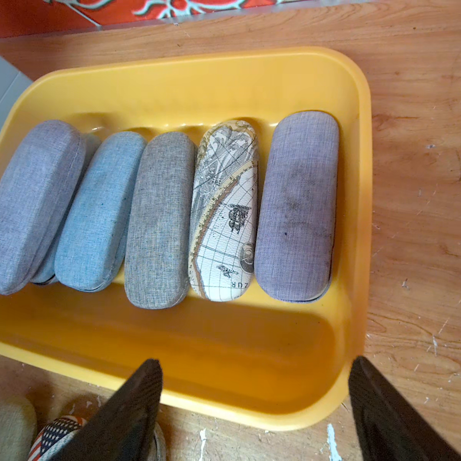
Is the gap between the fingertips and the yellow tray at <255, 357> smaller than 7 centimetres? True or false? -> False
